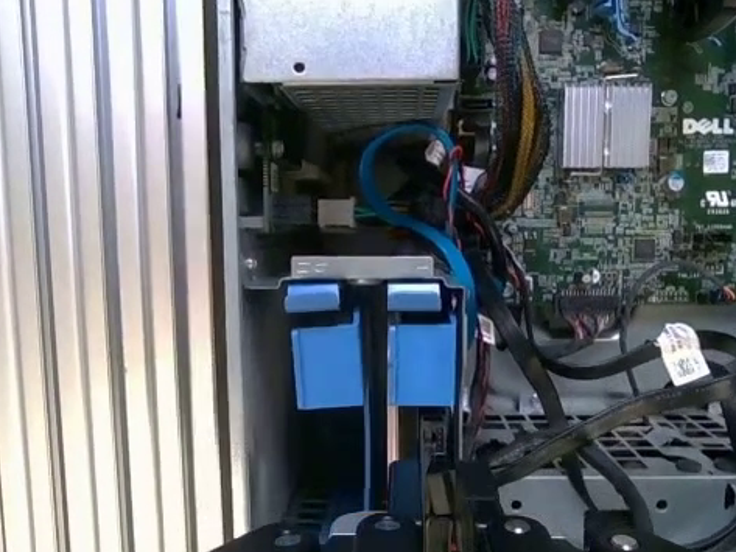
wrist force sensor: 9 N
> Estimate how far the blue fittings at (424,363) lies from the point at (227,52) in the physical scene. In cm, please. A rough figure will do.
~11 cm
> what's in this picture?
The inside of a Dell computer, with a green motherboard, a metal power supply box, bundles of cables and blue plastic drive-bay parts, next to a ridged metallic surface.
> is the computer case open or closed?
open, insides exposed
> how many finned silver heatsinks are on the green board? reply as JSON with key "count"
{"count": 1}
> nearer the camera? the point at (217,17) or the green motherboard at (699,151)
the point at (217,17)
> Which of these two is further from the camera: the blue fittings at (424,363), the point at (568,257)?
the point at (568,257)
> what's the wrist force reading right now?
The wrist force sensor reads 9 N.
